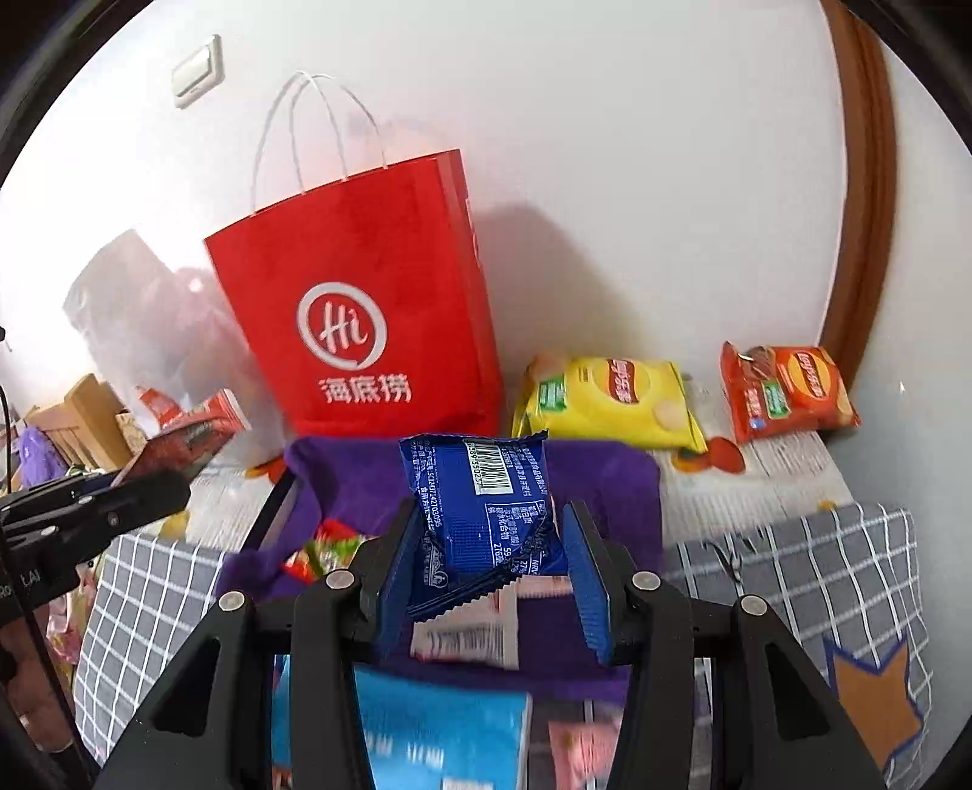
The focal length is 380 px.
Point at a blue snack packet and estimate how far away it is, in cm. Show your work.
Pixel: (486, 517)
Edge pixels: (425, 527), (553, 519)
Apparent size = sqrt((553 - 425)**2 + (527 - 519)**2) = 128 px
True size ~ 3.9 cm
Distance = focal length * true size / apparent size = 380 * 3.9 / 128 = 11.6 cm
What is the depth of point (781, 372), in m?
0.33
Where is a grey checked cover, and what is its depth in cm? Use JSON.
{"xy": [790, 578], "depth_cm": 20.9}
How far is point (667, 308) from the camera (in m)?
0.39
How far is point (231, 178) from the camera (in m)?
0.30
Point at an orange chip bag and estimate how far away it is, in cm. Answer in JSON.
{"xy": [784, 389], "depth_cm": 31.9}
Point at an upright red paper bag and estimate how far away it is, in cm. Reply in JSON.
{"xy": [365, 304], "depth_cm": 27.1}
